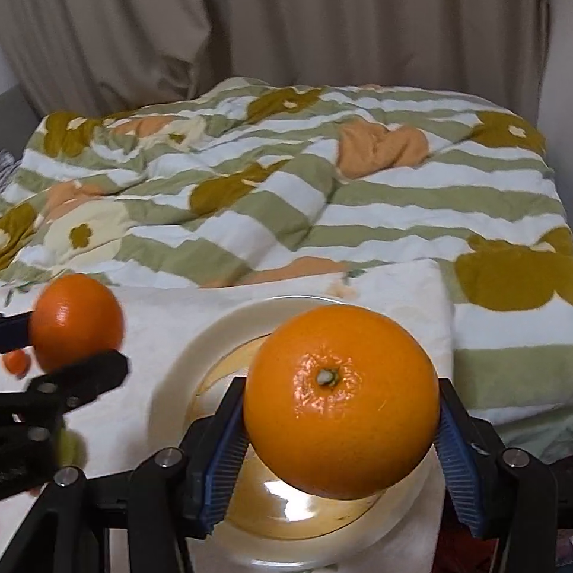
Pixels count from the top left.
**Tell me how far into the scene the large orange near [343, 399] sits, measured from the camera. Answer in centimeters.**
8.4 centimeters.

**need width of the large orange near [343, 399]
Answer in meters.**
0.052 meters.

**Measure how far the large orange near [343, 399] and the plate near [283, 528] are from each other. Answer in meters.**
0.179 meters.

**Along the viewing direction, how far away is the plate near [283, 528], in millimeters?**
202 millimeters.

